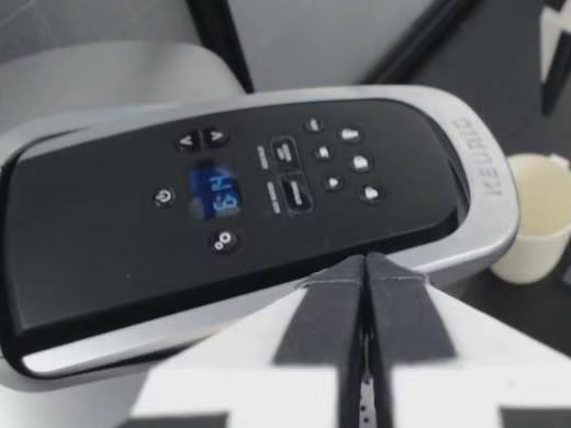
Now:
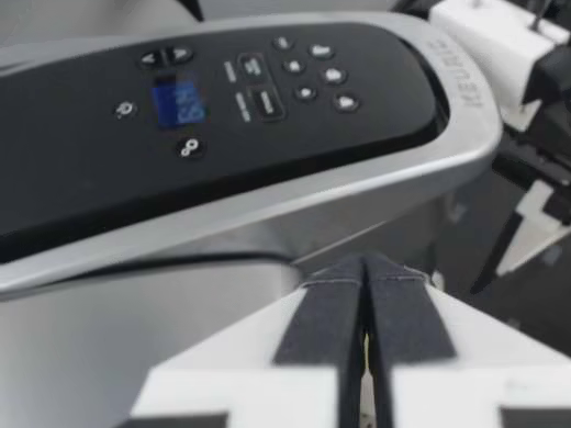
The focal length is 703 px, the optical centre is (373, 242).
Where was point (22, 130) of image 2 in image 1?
[68, 213]
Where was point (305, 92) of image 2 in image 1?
[333, 182]
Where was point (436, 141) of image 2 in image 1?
[455, 234]
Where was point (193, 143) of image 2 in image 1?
[226, 236]
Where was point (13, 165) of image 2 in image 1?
[60, 251]
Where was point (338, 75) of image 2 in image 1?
[365, 163]
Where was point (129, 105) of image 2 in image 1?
[167, 193]
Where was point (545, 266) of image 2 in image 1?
[565, 286]
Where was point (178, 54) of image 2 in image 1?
[214, 136]
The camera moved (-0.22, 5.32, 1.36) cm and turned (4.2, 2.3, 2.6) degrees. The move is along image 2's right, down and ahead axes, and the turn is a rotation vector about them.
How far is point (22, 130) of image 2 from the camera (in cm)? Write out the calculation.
Same point in image 1: (68, 213)
Lens distortion: small
With the camera's turn undone = (68, 213) rotated by (-4.2, -2.3, -2.6) degrees = (34, 279)
Parallax in y = 279 - 130 = 149 px
Pixels from centre = 279 - 242 = 37 px
Depth = (focal length * move down - pixels from centre * move ahead) / parallax = (703 * 5.32 - 37 * 1.36) / 149 = (3739.96 - 50.32) / 149 = 3689.64 / 149 = 24.8 cm
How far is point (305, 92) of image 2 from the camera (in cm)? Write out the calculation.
Same point in image 1: (333, 182)
Lens distortion: small
With the camera's turn undone = (333, 182) rotated by (-4.2, -2.3, -2.6) degrees = (303, 236)
Parallax in y = 236 - 92 = 144 px
Pixels from centre = 236 - 242 = -6 px
Depth = (focal length * move down - pixels from centre * move ahead) / parallax = (703 * 5.32 - (-6) * 1.36) / 144 = (3739.96 - (-8.16)) / 144 = 3748.12 / 144 = 26.0 cm
